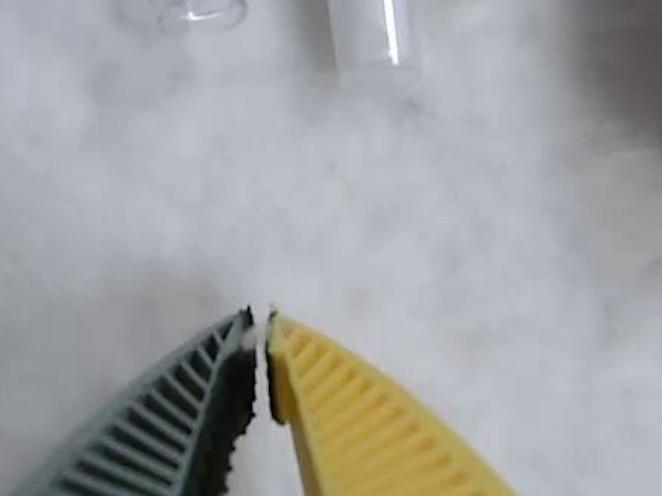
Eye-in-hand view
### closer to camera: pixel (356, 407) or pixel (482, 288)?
pixel (356, 407)

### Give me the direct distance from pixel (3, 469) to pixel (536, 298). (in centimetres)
12.1

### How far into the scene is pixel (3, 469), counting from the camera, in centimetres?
14.5

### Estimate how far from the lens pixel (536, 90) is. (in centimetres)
16.4

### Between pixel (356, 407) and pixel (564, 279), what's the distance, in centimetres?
7.3

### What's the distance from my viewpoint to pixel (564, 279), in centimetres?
15.8

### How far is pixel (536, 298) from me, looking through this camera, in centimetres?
15.7

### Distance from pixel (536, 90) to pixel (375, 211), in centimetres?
4.9

